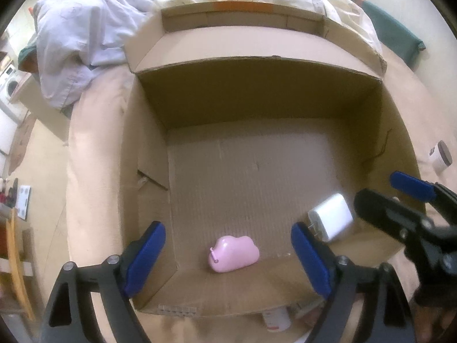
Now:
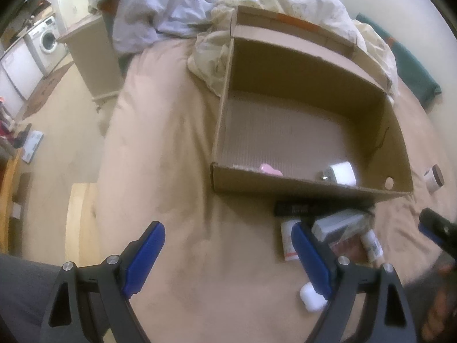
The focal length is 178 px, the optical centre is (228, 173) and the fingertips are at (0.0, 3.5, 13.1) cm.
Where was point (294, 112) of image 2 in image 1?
[259, 136]
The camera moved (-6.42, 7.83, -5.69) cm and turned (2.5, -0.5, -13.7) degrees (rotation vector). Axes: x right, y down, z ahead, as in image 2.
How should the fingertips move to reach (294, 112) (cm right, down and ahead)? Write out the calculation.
Same point in image 1: (259, 136)
Lens distortion: too large to triangulate
Depth ≈ 27.8 cm
Right of the camera ≈ 11.4 cm
Down from the camera ≈ -10.5 cm
From the fingertips = (right, down, depth) - fingertips = (11.4, -10.5, 27.8) - (0.0, 3.5, 13.1) = (11.4, -14.0, 14.7) cm
If I closed now, would that point be between the fingertips? no
